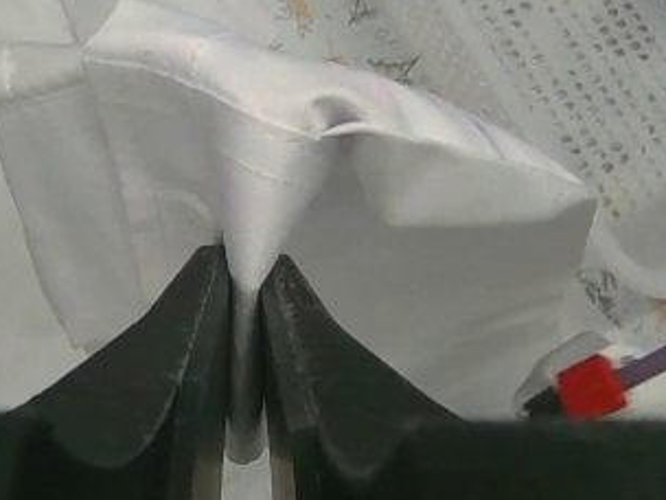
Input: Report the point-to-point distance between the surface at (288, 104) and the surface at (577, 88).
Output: 485 mm.
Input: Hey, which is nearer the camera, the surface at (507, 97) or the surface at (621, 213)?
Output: The surface at (507, 97).
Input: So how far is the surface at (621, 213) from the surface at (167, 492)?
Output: 540 mm.
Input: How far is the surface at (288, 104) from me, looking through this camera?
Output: 148 mm.
